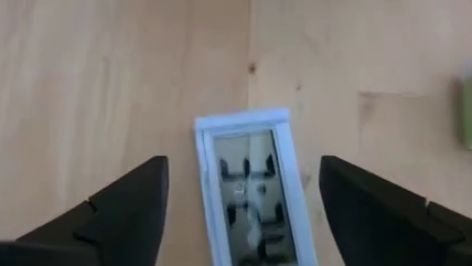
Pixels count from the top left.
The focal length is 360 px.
tell me up or down in the wrist image to point at the small white-framed digital display at <253, 205>
down
